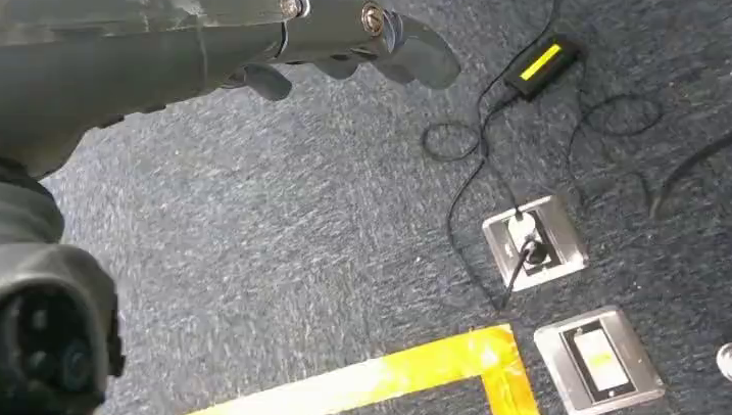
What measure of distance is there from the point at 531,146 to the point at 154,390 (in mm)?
779

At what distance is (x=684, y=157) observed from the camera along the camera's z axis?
0.595 m

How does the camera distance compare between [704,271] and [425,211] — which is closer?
[704,271]

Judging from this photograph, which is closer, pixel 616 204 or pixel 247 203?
pixel 616 204

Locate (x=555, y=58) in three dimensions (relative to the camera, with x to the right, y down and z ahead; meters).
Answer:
(0.289, -0.226, 0.674)

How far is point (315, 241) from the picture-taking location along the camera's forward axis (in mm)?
757

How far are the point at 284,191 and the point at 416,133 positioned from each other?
26.4 centimetres

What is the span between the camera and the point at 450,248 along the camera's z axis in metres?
0.667

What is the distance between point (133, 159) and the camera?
0.992 metres

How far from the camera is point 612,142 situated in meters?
0.633

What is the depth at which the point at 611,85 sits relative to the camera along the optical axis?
659 mm

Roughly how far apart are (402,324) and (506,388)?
0.545ft

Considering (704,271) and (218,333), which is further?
(218,333)

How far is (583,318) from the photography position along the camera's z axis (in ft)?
1.892

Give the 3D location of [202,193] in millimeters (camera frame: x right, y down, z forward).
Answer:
(-335, -28, 885)

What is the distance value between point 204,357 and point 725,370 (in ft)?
2.468

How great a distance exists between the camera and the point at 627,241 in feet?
1.926

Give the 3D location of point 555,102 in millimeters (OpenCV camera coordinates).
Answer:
(291, -161, 680)

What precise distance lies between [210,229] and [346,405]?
423 millimetres

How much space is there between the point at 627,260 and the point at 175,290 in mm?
765

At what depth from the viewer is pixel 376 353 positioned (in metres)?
0.659
